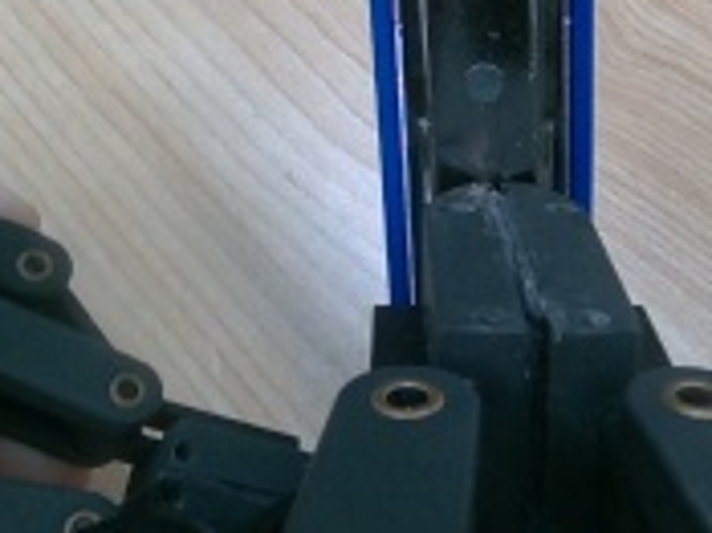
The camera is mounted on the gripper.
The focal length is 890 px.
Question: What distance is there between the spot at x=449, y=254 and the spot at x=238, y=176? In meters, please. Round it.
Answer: 0.12

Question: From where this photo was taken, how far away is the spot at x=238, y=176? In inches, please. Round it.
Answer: 8

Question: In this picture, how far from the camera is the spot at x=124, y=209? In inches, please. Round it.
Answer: 8

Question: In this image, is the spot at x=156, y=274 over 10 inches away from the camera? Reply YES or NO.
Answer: NO.

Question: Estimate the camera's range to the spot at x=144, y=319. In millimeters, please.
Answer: 190

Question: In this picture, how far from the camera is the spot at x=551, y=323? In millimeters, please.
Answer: 76

